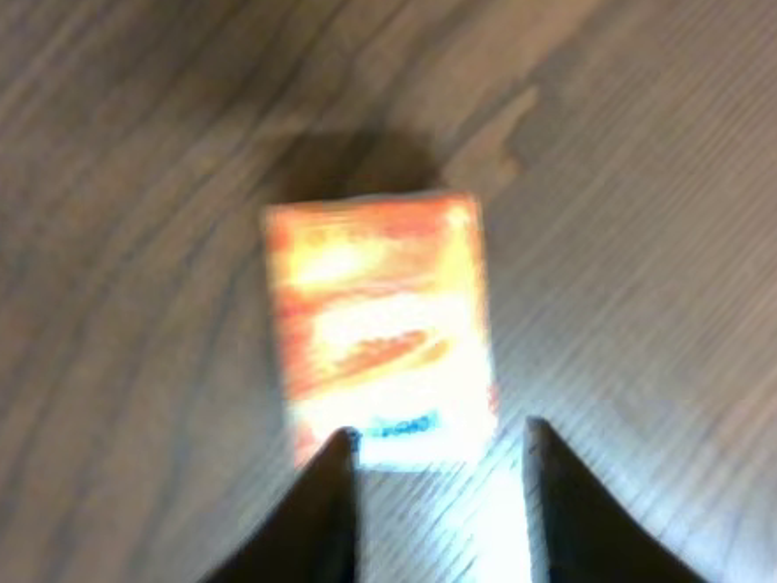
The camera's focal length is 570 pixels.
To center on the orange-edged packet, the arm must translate left.
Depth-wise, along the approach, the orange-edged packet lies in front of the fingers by 4.8 centimeters.
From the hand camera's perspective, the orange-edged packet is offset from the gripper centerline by 1.7 centimeters up.
